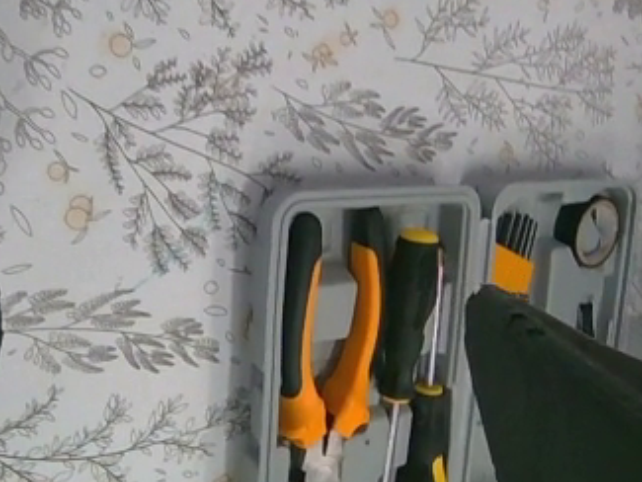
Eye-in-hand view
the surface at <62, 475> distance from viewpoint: 0.313 m
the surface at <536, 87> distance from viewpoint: 0.427 m
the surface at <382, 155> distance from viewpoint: 0.375 m
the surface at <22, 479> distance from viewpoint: 0.303 m
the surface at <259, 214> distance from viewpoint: 0.337 m
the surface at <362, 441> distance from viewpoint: 0.380 m
